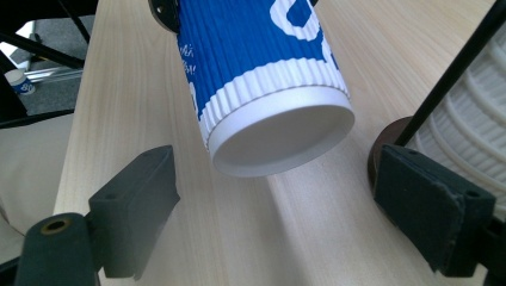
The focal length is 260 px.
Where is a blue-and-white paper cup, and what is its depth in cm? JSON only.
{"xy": [269, 92], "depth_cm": 7.8}
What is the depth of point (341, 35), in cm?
28.8
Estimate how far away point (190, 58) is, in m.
0.099
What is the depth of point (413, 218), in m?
0.078
